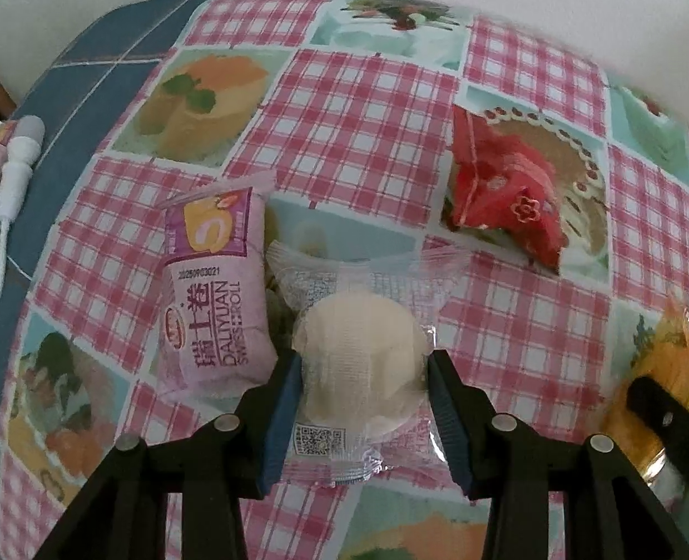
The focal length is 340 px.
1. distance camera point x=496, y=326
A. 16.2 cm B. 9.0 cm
A
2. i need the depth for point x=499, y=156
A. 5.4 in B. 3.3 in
A
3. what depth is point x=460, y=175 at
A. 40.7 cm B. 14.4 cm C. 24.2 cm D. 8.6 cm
B
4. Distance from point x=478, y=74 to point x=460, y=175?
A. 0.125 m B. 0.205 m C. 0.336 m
A
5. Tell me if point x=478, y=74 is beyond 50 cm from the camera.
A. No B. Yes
A
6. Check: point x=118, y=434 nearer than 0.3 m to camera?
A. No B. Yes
B
